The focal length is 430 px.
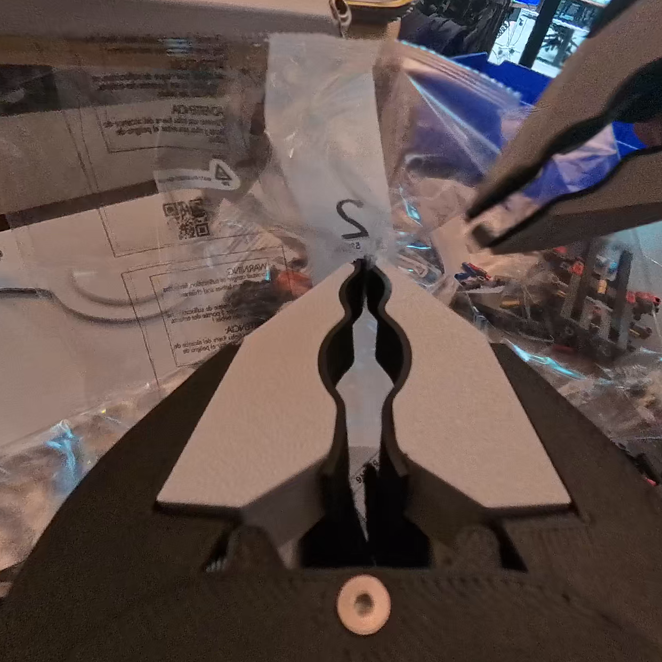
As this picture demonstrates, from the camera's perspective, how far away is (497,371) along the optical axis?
0.279ft

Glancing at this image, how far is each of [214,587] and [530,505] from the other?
4.4 cm

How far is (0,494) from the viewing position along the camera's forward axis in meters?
0.176

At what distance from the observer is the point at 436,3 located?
1.560ft

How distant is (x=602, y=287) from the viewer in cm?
34.2

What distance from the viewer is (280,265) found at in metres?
0.172

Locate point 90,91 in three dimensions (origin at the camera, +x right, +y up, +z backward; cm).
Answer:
(-15.1, 15.5, -28.1)

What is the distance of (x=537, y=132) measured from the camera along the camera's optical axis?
0.130 meters

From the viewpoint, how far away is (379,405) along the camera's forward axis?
0.742ft

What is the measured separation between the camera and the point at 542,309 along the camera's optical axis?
33.0cm

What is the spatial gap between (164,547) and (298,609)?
2.2cm

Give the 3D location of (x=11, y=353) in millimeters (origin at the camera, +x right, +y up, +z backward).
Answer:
(-166, -10, -245)

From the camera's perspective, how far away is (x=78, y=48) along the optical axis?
0.160m

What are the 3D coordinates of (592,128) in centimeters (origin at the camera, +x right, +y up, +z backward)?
(8.6, 6.6, -12.8)

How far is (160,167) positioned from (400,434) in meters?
0.313
